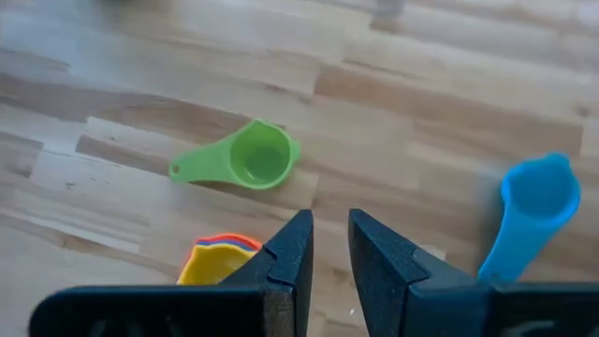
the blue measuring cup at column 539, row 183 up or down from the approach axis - Down
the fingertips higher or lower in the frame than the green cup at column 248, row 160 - Lower
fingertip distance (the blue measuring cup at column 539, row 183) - 27.9 cm
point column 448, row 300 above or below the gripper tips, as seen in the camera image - Below
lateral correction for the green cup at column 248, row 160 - Left
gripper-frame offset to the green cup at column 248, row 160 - Left 7.1 cm / down 5.1 cm / forward 21.5 cm
